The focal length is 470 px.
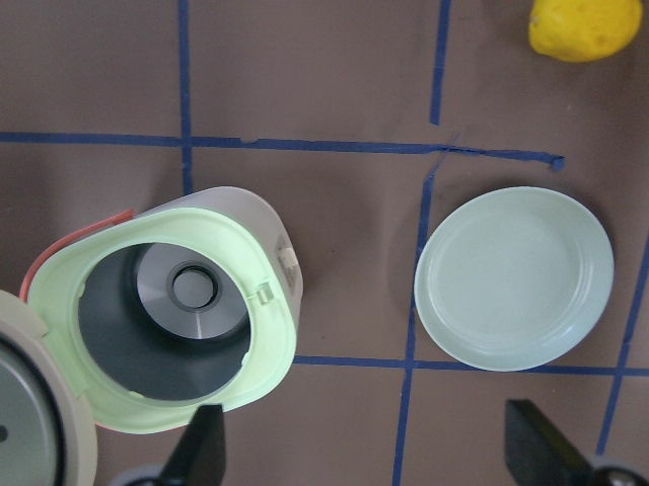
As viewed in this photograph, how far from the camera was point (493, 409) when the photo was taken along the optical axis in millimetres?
542

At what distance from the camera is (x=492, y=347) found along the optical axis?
1.667 feet

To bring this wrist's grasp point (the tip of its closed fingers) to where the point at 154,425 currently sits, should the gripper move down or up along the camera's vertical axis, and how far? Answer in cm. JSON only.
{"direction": "down", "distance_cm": 7.6}

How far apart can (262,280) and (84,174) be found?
272mm

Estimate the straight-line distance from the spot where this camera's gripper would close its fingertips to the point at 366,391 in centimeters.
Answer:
39.8

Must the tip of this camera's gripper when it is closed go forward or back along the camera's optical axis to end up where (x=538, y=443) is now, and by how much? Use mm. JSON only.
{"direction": "back", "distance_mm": 37}

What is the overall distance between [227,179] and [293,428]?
0.302 m

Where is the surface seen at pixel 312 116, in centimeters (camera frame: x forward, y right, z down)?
(46.0, -1.7, -12.1)

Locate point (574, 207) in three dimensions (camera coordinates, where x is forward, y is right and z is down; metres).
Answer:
(0.457, 0.238, -0.032)

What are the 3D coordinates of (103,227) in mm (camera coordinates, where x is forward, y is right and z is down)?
(344, -166, -9)

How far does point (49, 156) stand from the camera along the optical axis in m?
0.475

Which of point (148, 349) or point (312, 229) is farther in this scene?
point (312, 229)

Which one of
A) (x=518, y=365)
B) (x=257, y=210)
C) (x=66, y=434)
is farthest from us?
(x=518, y=365)

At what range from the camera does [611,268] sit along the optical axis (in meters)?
0.472

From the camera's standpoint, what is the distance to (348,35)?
0.439 m

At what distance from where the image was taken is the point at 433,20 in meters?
0.434

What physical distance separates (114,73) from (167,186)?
0.118 m

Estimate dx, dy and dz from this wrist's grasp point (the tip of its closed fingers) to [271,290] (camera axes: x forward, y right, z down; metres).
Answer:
(0.170, -0.053, -0.025)

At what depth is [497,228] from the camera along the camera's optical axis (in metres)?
0.475

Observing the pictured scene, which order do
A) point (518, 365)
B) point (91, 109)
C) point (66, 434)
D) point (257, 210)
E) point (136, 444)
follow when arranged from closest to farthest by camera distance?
1. point (66, 434)
2. point (257, 210)
3. point (91, 109)
4. point (518, 365)
5. point (136, 444)

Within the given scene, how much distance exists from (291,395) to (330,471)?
11.4 cm

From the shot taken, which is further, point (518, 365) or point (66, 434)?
point (518, 365)

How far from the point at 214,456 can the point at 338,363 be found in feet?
1.339

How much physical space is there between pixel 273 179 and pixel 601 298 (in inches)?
14.13

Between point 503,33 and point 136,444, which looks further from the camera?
point 136,444

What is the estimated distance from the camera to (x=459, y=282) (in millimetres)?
491

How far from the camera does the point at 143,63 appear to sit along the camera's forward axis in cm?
44.9
